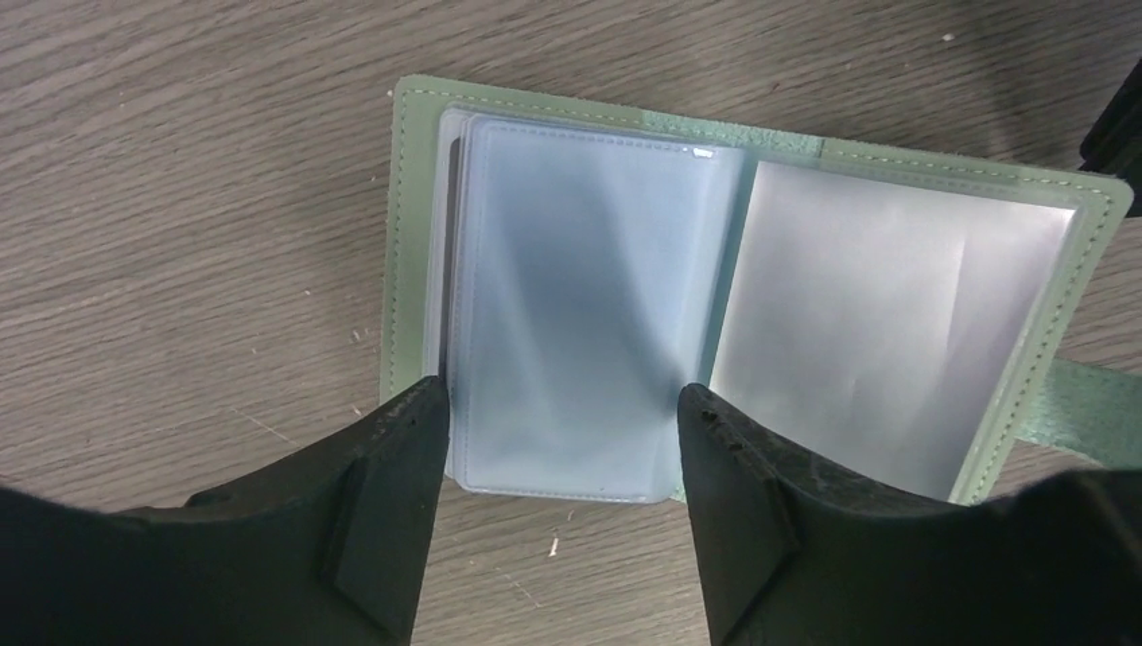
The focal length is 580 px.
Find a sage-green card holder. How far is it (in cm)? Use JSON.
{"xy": [640, 252], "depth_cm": 13.5}
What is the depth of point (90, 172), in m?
0.15
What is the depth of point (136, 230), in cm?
15.0
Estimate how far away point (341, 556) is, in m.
0.08
